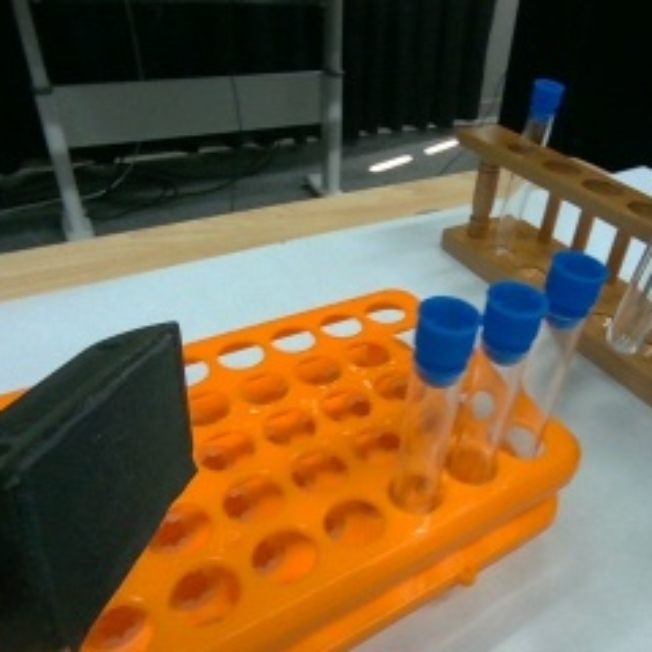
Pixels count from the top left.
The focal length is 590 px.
If the cap located at <517, 302> is your reference, is the orange rack located at <289, 563> up or down in this image?
=> Down.
Seen in the photo, is the orange rack located at <289, 563> positioned left or right of the cap located at <517, 302>?
=> Left.
With the orange rack located at <289, 563> as the goal, is the required motion of the test tube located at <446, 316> to the left or to the right in the image?
=> Left.
In the image, going from the orange rack located at <289, 563> to the test tube, is the direction up or down?
=> Up.
